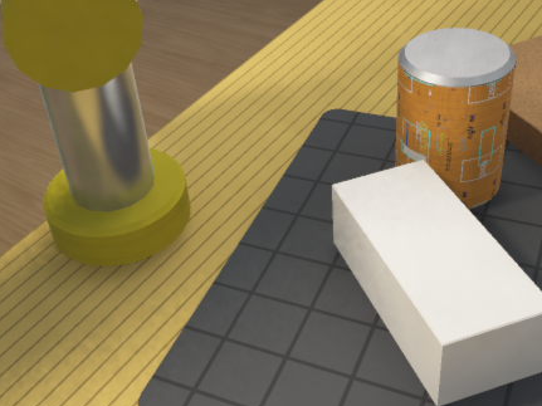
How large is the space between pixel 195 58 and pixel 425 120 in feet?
5.973

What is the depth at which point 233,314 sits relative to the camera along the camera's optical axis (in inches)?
19.48

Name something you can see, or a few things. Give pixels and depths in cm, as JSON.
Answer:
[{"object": "box", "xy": [440, 283], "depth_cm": 43.2}, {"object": "can", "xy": [455, 108], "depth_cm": 49.6}]

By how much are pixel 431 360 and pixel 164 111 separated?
1.704m

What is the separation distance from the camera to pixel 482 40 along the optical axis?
0.518 meters

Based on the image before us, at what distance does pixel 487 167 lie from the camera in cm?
53.2

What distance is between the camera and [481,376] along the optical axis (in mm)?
429

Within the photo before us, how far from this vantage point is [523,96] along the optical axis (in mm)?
610

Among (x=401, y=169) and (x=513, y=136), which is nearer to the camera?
(x=401, y=169)

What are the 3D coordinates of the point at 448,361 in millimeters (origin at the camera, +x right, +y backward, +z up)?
(91, -410, -82)

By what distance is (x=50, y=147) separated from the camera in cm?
195.8

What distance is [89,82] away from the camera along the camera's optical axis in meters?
0.453

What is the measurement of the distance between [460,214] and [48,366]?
0.882ft

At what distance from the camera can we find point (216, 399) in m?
0.446

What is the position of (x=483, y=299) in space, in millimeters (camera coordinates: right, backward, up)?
(112, -421, -51)

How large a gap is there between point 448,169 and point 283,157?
0.146 m
